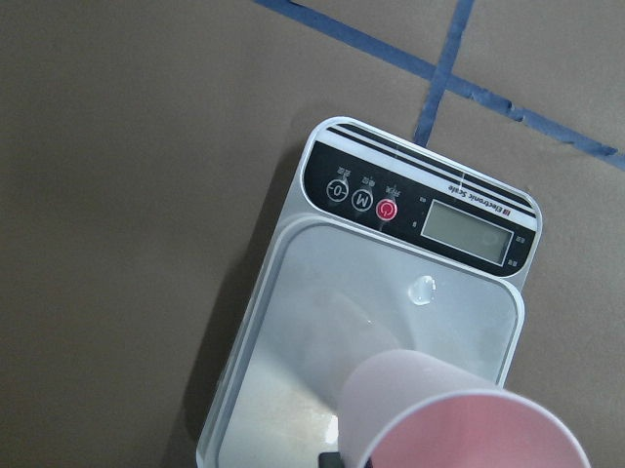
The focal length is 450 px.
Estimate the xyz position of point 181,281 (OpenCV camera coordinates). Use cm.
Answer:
(-7.1, 2.4, 24.6)

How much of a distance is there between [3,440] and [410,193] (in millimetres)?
249

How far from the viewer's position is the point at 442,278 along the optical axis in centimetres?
24.0

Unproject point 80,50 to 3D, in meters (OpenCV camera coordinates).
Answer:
(-0.119, -0.096, 0.232)

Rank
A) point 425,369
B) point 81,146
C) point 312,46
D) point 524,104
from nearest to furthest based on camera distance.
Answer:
1. point 425,369
2. point 81,146
3. point 312,46
4. point 524,104

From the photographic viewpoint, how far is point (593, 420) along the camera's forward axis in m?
0.305

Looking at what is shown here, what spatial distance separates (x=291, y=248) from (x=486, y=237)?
11.5 centimetres

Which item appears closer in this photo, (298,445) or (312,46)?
(298,445)

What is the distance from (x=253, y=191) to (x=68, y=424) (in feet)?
0.515

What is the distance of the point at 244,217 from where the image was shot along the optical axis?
0.251 metres

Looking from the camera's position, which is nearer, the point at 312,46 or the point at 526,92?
the point at 312,46

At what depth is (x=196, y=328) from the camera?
0.816ft

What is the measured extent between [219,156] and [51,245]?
0.097 meters

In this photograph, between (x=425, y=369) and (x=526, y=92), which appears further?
(x=526, y=92)

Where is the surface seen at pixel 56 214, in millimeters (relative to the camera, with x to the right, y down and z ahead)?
(-131, -12, 232)

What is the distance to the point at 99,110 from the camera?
23.5 cm

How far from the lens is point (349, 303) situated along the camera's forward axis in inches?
9.18

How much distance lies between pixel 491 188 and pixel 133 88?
0.203 metres

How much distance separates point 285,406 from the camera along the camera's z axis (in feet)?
0.757

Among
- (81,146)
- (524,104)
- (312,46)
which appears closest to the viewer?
(81,146)

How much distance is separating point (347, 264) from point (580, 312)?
17.6cm

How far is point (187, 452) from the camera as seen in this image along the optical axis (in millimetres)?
251

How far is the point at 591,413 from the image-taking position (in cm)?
30.4
